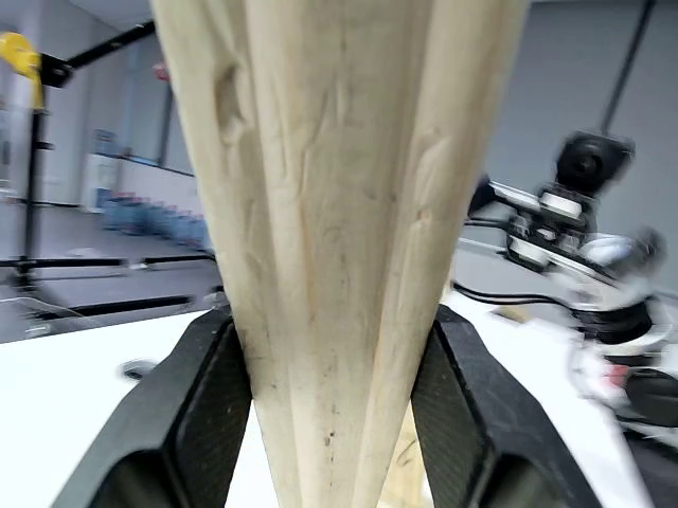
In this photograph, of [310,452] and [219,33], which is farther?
[310,452]

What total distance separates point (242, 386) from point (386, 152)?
0.196 ft

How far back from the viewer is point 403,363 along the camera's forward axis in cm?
7.2

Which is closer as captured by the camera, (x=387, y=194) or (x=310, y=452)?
(x=387, y=194)

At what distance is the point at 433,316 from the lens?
68 mm

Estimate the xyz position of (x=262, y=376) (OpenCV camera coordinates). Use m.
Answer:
(-0.018, 0.023, 0.076)

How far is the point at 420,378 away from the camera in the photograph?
0.08 meters

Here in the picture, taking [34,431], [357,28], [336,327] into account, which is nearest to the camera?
[357,28]

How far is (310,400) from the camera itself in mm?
78

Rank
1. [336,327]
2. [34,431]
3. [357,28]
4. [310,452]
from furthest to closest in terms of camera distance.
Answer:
[34,431], [310,452], [336,327], [357,28]

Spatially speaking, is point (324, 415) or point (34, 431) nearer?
point (324, 415)

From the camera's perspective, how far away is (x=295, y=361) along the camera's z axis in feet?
0.23

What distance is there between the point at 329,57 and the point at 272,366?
6.0 centimetres

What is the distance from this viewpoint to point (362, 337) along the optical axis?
0.07 meters

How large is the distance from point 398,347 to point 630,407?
1.543ft

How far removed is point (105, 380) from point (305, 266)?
1.369 ft

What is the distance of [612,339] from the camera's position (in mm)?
334

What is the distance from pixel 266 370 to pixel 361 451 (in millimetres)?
38

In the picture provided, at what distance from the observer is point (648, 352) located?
1.117 feet

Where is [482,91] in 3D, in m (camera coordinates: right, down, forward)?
(0.021, -0.027, 0.046)

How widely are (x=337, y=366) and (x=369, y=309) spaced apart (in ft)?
0.06

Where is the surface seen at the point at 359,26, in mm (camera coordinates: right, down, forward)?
(3, -32, 41)

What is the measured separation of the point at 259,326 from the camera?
6.7cm
